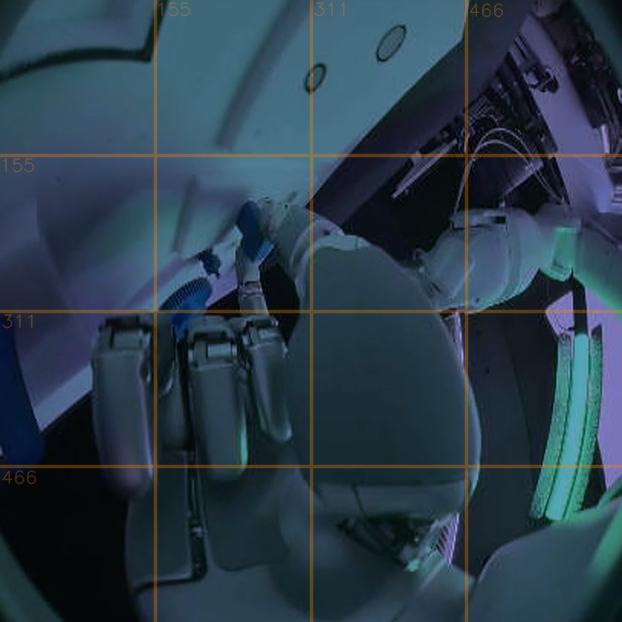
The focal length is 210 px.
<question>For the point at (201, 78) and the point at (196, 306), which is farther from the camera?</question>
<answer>point at (196, 306)</answer>
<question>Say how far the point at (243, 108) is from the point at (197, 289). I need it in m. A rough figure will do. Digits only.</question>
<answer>0.14</answer>
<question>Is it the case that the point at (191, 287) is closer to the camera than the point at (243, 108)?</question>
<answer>No</answer>
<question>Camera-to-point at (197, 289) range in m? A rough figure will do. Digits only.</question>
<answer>0.17</answer>
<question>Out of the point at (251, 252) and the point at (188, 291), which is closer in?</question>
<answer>point at (251, 252)</answer>
